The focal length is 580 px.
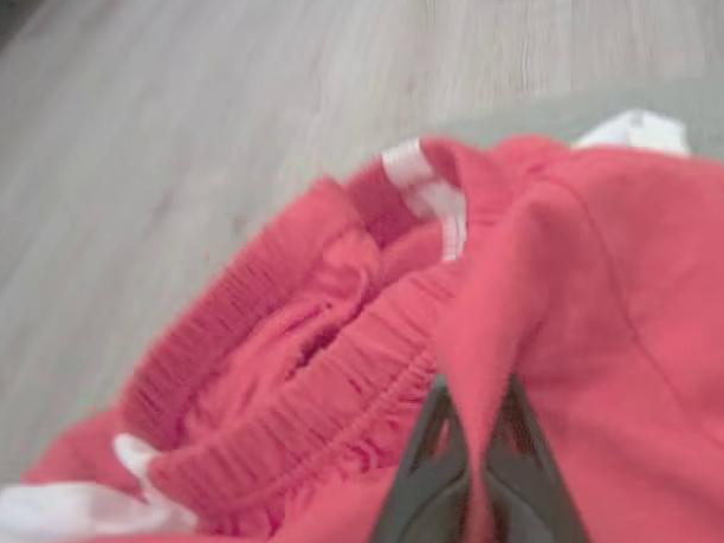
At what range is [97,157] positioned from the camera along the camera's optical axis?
1229 millimetres

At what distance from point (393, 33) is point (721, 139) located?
0.975m

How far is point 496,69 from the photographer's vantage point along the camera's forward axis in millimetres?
923

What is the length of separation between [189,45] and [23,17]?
0.855 metres

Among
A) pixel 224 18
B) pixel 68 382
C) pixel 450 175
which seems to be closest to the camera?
pixel 450 175

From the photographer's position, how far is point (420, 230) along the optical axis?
0.605 ft

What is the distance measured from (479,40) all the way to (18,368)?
876 mm

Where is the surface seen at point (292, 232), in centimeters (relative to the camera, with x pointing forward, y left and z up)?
(18.2, 2.0, 1.1)

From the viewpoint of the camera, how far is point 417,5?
3.716 ft

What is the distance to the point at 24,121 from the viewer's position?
1.467 meters

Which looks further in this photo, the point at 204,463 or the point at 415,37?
the point at 415,37

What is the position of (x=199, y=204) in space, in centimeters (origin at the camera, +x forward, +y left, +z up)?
(100.5, 25.3, 10.5)

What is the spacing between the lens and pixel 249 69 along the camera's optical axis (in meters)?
1.220

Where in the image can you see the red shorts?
(723, 413)

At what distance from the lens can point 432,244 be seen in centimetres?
17.7

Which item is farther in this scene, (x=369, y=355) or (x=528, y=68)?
(x=528, y=68)

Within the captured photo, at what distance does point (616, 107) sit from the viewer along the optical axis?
24.8cm

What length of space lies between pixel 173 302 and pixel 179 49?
0.745m
